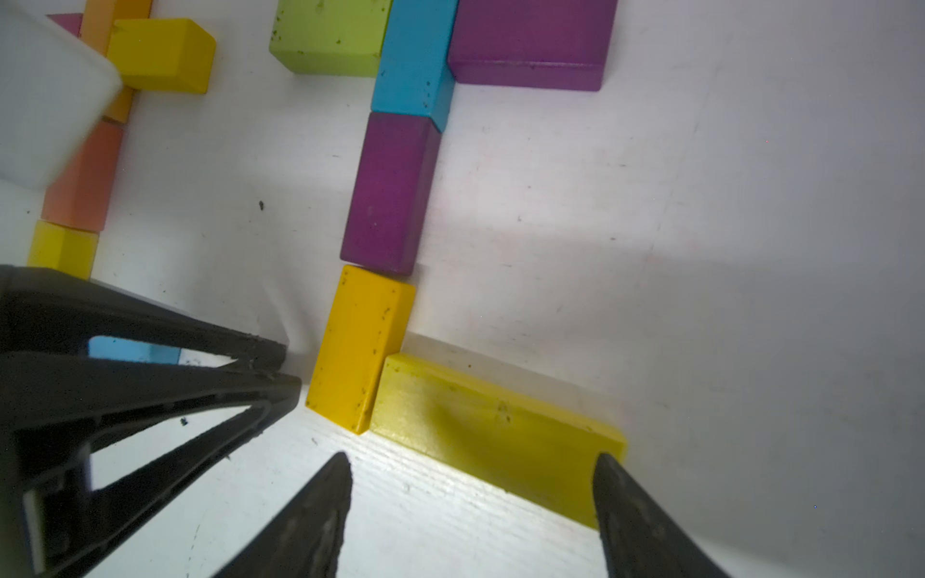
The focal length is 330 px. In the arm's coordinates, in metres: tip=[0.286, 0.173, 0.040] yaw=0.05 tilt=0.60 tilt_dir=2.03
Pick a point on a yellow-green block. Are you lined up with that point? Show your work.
Yellow-green block: pixel (495, 440)
Where the gripper would land if lowered vertically: (483, 442)
Offset right in the image ≈ 0.005 m
Offset up in the image ≈ 0.001 m
Image right, in the arm's axes = (cos(yaw), sin(yaw)) = (cos(0.05), sin(0.05)) = (0.999, 0.050)
Image up, in the arm's axes = (-sin(yaw), cos(yaw)) = (-0.050, 0.999)
Move = offset right × image right + offset up × image up = 0.005 × (0.999, 0.050) + 0.001 × (-0.050, 0.999) = (0.005, 0.001) m
Target = tip + move = (0.286, 0.173) + (0.005, 0.001) = (0.291, 0.174) m
Length of the move = √(0.005² + 0.001²) = 0.005 m
Lined up (within 0.02 m)? 0.005 < 0.02, so yes
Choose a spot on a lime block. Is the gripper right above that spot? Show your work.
Lime block: pixel (329, 38)
Where the gripper would land if lowered vertically: (483, 442)
Offset right in the image ≈ -0.066 m
Offset up in the image ≈ 0.155 m
Image right, in the arm's axes = (cos(yaw), sin(yaw)) = (cos(0.05), sin(0.05)) = (0.999, 0.050)
Image up, in the arm's axes = (-sin(yaw), cos(yaw)) = (-0.050, 0.999)
Move = offset right × image right + offset up × image up = -0.066 × (0.999, 0.050) + 0.155 × (-0.050, 0.999) = (-0.074, 0.152) m
Target = tip + move = (0.286, 0.173) + (-0.074, 0.152) = (0.212, 0.325) m
Length of the move = √((-0.074)² + 0.152²) = 0.169 m
Lined up (within 0.02 m)? 0.169 ≥ 0.02, so no
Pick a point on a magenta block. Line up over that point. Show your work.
Magenta block: pixel (530, 42)
Where the gripper would land if lowered vertically: (483, 442)
Offset right in the image ≈ 0.020 m
Offset up in the image ≈ 0.134 m
Image right, in the arm's axes = (cos(yaw), sin(yaw)) = (cos(0.05), sin(0.05)) = (0.999, 0.050)
Image up, in the arm's axes = (-sin(yaw), cos(yaw)) = (-0.050, 0.999)
Move = offset right × image right + offset up × image up = 0.020 × (0.999, 0.050) + 0.134 × (-0.050, 0.999) = (0.013, 0.135) m
Target = tip + move = (0.286, 0.173) + (0.013, 0.135) = (0.299, 0.308) m
Length of the move = √(0.013² + 0.135²) = 0.136 m
Already lined up (within 0.02 m)? 0.136 ≥ 0.02, so no
